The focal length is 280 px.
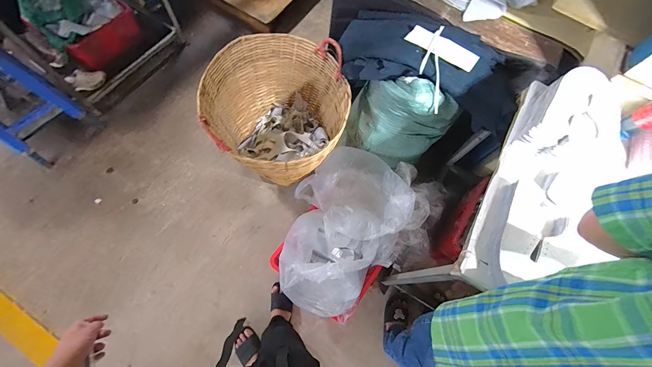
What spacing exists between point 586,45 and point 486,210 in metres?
0.873

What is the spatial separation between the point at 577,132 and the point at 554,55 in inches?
18.41

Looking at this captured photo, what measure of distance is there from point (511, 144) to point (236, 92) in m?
1.206

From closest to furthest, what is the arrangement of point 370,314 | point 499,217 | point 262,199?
point 499,217
point 370,314
point 262,199

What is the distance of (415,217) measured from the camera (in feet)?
4.119

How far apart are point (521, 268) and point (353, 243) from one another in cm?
63.5

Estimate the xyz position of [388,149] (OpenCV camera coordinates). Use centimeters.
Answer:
(29.4, -16.0, 129.6)

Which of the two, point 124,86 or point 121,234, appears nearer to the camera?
point 121,234

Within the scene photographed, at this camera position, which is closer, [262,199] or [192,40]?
[262,199]

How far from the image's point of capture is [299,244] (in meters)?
1.132

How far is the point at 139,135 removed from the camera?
163.5 cm

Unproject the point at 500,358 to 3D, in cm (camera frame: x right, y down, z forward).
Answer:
(30.6, 30.6, 48.7)

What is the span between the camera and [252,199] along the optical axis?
1511mm

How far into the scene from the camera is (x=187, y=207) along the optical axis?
150.0 centimetres

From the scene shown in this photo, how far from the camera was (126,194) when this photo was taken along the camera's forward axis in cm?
150.0

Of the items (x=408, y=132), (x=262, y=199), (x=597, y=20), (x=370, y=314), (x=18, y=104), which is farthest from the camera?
(x=18, y=104)

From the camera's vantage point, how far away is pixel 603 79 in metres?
0.795

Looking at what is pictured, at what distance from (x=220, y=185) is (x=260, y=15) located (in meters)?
1.265

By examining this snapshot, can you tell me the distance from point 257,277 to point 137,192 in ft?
2.670

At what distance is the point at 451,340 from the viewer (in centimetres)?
58.8

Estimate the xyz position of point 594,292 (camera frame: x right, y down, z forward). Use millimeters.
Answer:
(387, 157, 399)

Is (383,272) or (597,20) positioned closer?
(597,20)

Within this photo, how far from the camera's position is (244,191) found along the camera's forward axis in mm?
1521
